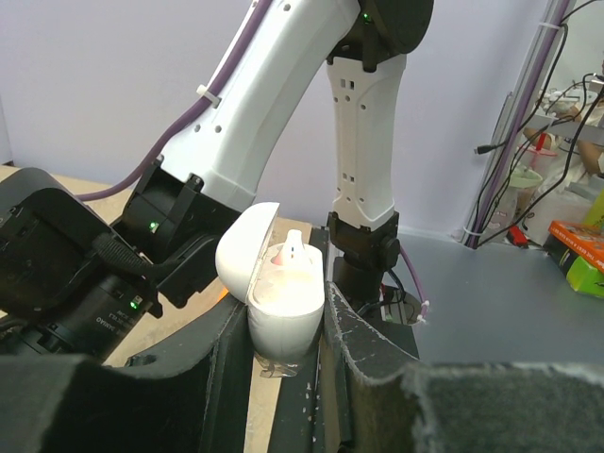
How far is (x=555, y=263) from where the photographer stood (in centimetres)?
76.1

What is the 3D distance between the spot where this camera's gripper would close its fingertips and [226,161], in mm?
127

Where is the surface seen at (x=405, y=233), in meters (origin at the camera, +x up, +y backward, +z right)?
(-0.009, -0.780, 0.206)

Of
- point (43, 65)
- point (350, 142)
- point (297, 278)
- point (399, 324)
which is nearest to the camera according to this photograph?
point (297, 278)

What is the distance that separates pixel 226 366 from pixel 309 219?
2.423 ft

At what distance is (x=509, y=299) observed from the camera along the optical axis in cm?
61.2

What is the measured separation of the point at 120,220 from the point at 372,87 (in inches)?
9.44

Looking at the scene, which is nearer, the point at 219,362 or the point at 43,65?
the point at 219,362

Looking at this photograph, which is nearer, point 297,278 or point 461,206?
point 297,278

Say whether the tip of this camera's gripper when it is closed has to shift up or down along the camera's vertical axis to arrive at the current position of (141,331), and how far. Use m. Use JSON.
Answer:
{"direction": "down", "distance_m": 0.095}

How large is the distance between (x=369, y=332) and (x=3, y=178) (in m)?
0.89

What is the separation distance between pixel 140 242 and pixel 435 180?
636mm

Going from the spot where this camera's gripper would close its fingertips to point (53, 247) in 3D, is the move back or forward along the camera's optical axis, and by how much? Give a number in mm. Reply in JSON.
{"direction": "forward", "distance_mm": 44}

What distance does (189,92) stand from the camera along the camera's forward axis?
72.3 cm

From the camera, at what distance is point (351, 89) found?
1.135 ft

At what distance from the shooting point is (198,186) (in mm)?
235

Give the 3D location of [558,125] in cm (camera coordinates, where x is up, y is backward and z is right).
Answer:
(19.6, -68.7, 47.3)

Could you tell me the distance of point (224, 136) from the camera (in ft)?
0.79

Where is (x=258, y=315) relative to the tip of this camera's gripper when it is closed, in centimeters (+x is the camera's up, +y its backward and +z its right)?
(0.0, 4.2, -0.6)

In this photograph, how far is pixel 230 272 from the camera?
4.22 inches

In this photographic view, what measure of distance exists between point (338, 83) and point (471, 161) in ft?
1.56

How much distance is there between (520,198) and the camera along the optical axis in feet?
2.59

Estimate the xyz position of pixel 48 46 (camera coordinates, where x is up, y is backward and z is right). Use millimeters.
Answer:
(358, -713, -509)

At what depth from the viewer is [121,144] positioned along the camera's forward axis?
0.78 m

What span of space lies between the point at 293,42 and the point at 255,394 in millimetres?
329

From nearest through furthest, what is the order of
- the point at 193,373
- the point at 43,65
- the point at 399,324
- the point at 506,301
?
1. the point at 193,373
2. the point at 399,324
3. the point at 506,301
4. the point at 43,65

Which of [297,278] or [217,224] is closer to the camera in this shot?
[297,278]
